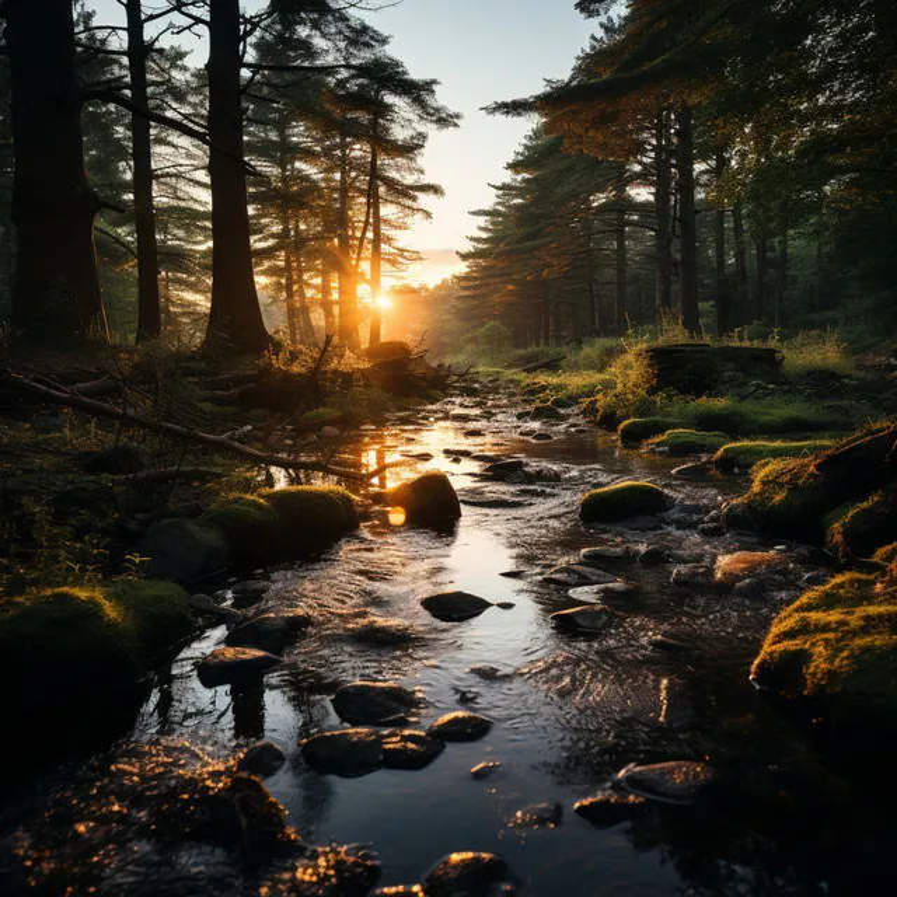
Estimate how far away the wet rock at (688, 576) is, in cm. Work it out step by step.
Edges: (670, 576), (712, 575)
Real size: about 28.4 cm
Size in the image = sqrt((712 - 670)^2 + (576 - 575)^2) = 42 px
Focal length: about 620 px
Depth = focal length * real size / size in the image = 620 * 28.4 / 42 = 419.2 cm
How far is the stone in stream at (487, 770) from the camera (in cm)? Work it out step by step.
Edges: (470, 777), (500, 763)
Real size: about 12.0 cm
Size in the image = sqrt((500 - 470)^2 + (777 - 763)^2) = 33 px
Depth = focal length * real size / size in the image = 620 * 12.0 / 33 = 225.5 cm
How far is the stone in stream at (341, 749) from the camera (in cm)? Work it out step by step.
Edges: (300, 752), (382, 752)
Real size: about 31.2 cm
Size in the image = 382 - 300 = 82 px
Depth = focal length * real size / size in the image = 620 * 31.2 / 82 = 235.9 cm
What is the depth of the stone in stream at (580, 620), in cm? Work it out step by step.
Edges: (550, 619), (611, 616)
Real size: about 35.2 cm
Size in the image = sqrt((611 - 550)^2 + (619 - 616)^2) = 61 px
Depth = focal length * real size / size in the image = 620 * 35.2 / 61 = 357.8 cm
